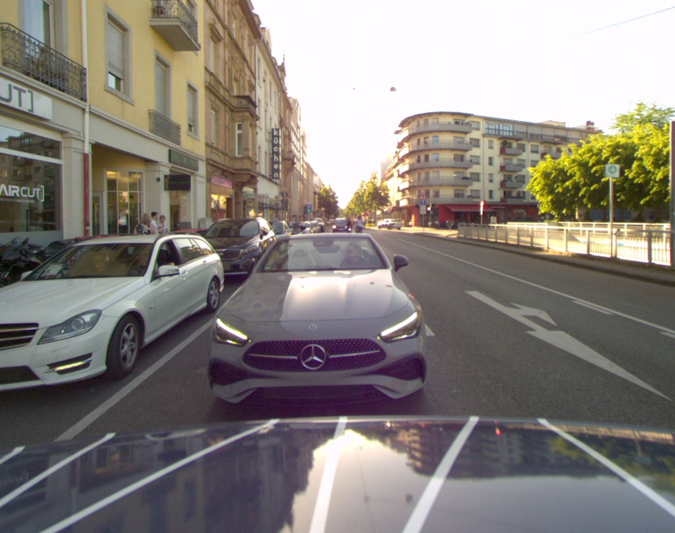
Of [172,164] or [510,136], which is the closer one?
[172,164]

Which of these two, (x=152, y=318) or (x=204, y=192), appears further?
(x=204, y=192)

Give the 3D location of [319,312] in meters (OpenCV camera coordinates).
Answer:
(-0.15, 0.37, 3.34)

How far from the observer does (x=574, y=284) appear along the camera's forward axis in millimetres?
9767

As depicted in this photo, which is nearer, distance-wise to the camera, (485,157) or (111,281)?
(111,281)

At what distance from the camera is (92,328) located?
377 cm

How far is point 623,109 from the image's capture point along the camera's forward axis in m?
42.0

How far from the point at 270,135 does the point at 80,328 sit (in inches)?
1338

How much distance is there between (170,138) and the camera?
14.6m

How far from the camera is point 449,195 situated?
197 ft

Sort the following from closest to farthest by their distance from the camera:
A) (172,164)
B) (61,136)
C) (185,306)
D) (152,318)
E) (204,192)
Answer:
(152,318) → (185,306) → (61,136) → (172,164) → (204,192)

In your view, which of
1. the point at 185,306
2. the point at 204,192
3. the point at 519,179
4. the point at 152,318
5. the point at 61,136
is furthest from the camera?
the point at 519,179

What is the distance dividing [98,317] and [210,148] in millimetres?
17243

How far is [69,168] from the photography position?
9493 mm

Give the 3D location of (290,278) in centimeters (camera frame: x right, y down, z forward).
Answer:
(-66, 15, 547)

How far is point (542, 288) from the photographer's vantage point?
9272 millimetres

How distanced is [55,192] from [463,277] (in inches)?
421

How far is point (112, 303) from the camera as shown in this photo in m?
4.25

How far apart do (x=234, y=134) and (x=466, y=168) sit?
47.0 metres

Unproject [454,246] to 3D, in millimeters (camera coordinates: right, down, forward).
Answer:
(6682, -1184, 21998)

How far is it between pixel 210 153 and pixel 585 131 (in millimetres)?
77710

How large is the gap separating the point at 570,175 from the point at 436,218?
34.7m

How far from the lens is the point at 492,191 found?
211ft
